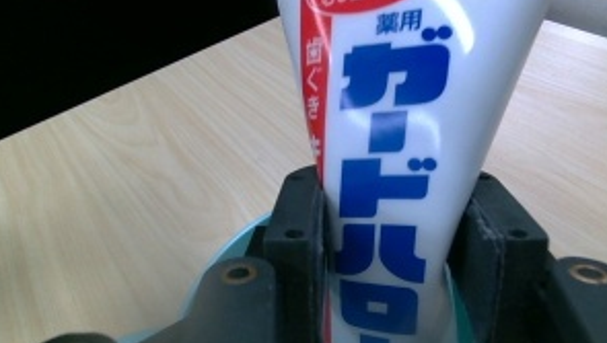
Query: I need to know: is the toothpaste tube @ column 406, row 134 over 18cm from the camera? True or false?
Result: False.
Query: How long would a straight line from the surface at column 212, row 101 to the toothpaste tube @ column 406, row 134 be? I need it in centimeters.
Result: Approximately 33.1cm.
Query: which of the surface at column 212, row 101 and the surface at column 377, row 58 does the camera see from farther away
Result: The surface at column 212, row 101.
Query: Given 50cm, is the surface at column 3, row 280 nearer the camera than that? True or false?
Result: True.
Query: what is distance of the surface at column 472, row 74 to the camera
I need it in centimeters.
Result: Approximately 7.0cm.
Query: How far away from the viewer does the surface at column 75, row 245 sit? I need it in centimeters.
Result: Approximately 29.2cm.
